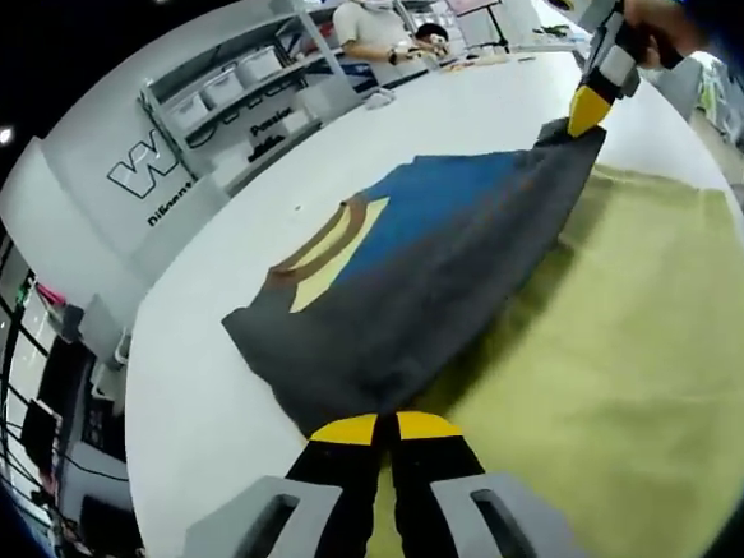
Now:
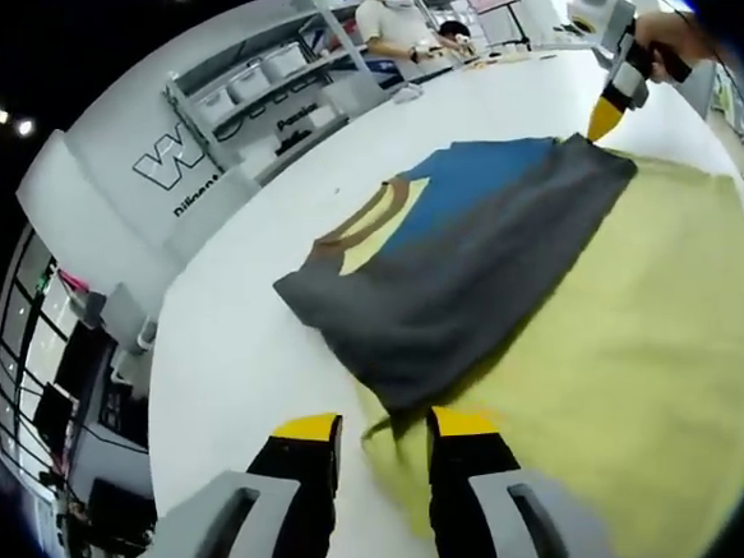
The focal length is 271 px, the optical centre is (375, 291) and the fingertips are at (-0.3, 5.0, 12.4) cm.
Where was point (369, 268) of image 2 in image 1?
[320, 304]
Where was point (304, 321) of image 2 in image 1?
[249, 364]
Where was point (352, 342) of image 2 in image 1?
[292, 388]
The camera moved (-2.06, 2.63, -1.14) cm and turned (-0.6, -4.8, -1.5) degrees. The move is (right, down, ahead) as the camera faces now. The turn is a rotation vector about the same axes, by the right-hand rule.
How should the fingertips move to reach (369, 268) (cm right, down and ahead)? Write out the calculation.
In image 1: (320, 304)
Lens distortion: small
With the camera's turn undone = (320, 304) rotated by (0.6, 4.8, 1.5) degrees = (343, 300)
Parallax in y = 300 - 268 = 32 px
Pixels from centre = 300 - 291 = 9 px
Depth = (focal length * move down - pixels from centre * move ahead) / parallax = (271 * 2.63 - 9 * (-1.14)) / 32 = (712.73 - (-10.26)) / 32 = 722.99 / 32 = 22.6 cm
Right of the camera = (x - centre x) * depth / focal length = (369 - 375) * 22.6 / 271 = -0.5 cm
Down from the camera = (y - centre y) * depth / focal length = (268 - 291) * 22.6 / 271 = -1.9 cm
From the fingertips = (right, down, depth) - fingertips = (-0.5, -1.9, 22.6) - (-0.3, 5.0, 12.4) = (-0.2, -6.9, 10.2) cm
Would closing now pinch that exact spot? no
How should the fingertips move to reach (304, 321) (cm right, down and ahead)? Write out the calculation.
In image 1: (249, 364)
Lens distortion: too large to triangulate
Depth by eye ~ 20.2 cm
Right of the camera ~ -5.5 cm
Down from the camera ~ 2.2 cm
From the fingertips = (right, down, depth) - fingertips = (-5.5, 2.2, 20.2) - (-0.3, 5.0, 12.4) = (-5.2, -2.8, 7.8) cm
Would closing now pinch that exact spot? no
